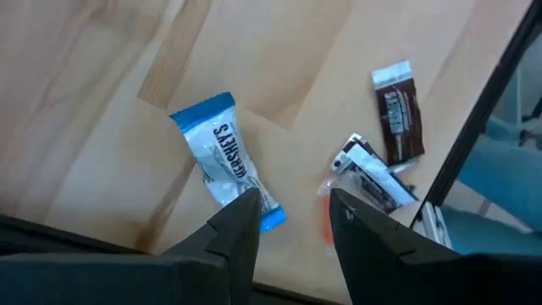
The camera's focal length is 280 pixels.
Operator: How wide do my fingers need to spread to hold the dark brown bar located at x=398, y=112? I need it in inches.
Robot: 1.1 inches
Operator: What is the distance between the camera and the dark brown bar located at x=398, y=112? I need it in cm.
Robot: 19.3 centimeters
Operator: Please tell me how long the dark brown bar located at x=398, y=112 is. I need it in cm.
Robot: 7.5 centimeters
